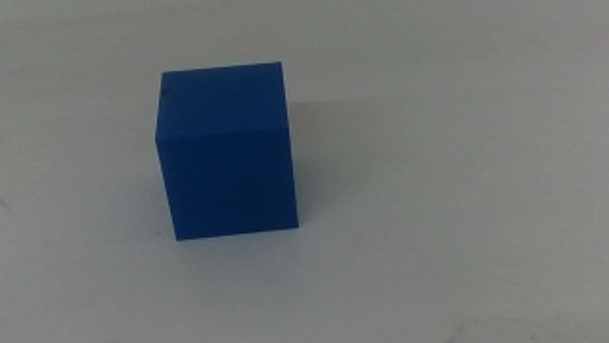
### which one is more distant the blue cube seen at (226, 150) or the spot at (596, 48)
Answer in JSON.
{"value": "spot at (596, 48)"}

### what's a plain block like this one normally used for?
Stacking or building

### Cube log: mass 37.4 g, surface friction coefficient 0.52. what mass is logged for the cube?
The cube's logged mass is 37.4 g.

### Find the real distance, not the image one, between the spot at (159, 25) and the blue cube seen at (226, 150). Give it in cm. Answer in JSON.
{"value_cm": 21.2}

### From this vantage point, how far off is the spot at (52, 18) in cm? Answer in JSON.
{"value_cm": 53.5}

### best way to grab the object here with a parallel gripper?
Squeeze two opposite flat sides

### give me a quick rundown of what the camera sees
A single plain blue cube sits on a pale, whitish-grey surface, left of centre. The lighting is dim with a soft shadow beside the cube. The rest of the surface is mostly bare.

